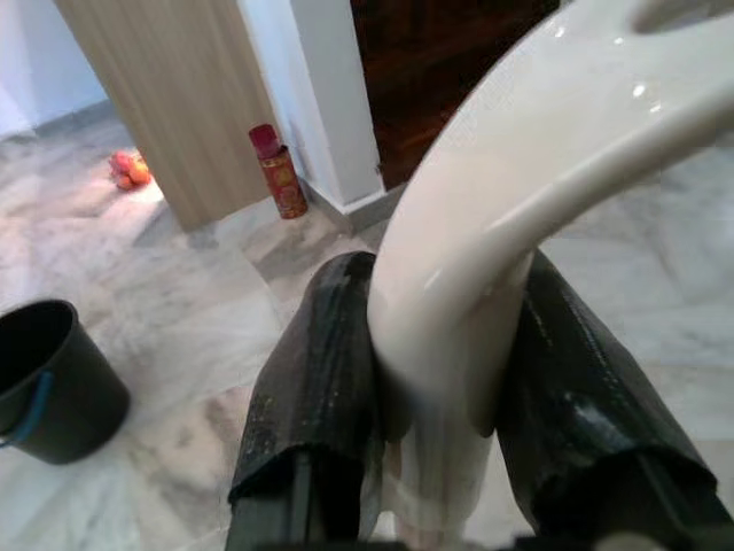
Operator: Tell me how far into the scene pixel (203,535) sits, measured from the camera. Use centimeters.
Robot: 84 centimeters
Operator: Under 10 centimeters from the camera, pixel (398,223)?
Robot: yes
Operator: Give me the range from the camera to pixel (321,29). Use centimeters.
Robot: 104 centimeters
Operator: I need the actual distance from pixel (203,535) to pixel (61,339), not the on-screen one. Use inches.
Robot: 22 inches
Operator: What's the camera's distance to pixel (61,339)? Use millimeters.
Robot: 1061 millimeters
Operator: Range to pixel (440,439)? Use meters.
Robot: 0.07 meters
